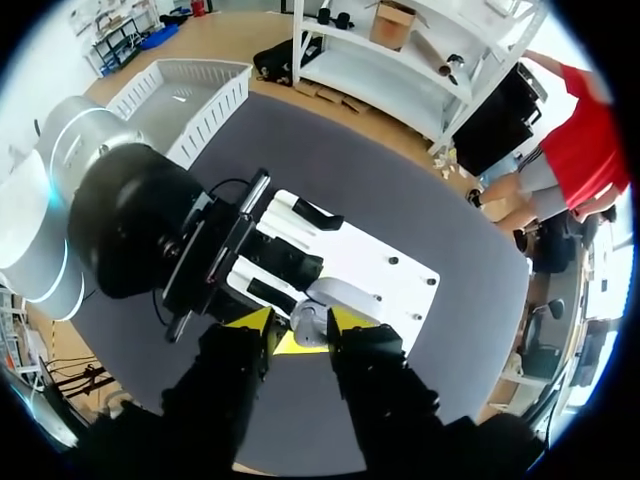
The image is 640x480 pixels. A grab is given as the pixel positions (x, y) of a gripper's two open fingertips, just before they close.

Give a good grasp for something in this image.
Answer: [[308, 232], [322, 206]]

